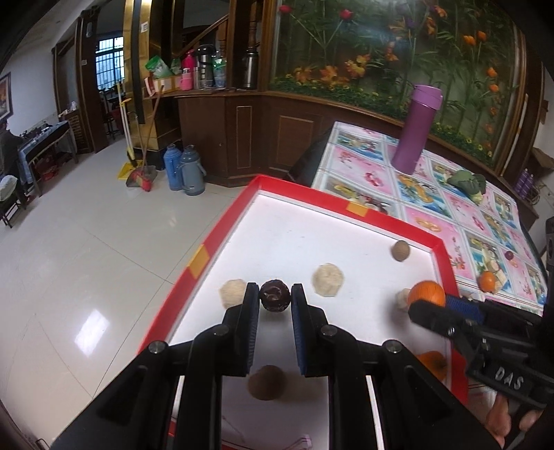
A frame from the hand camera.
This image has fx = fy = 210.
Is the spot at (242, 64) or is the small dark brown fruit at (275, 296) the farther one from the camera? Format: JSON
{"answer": "spot at (242, 64)"}
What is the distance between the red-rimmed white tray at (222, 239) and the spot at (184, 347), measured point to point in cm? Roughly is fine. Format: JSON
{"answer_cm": 13}
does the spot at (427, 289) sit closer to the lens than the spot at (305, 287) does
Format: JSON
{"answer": true}
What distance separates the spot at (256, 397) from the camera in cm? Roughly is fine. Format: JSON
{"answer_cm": 10}
